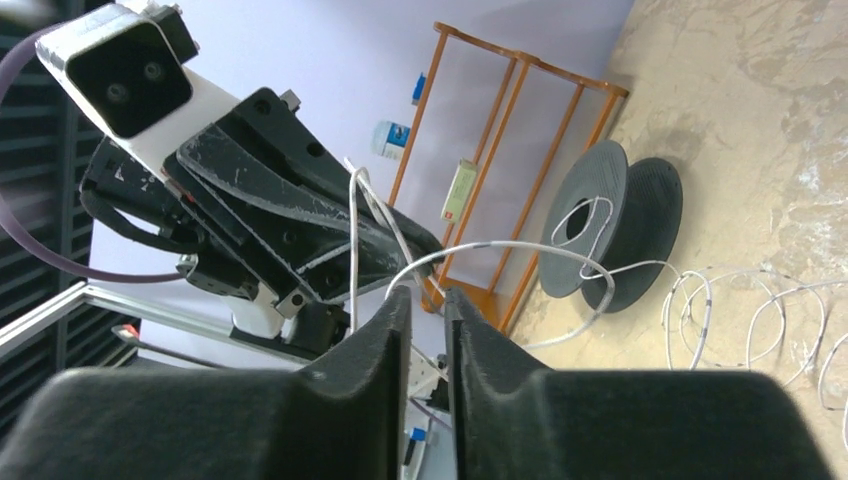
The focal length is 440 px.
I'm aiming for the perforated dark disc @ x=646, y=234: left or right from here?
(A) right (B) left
(A) right
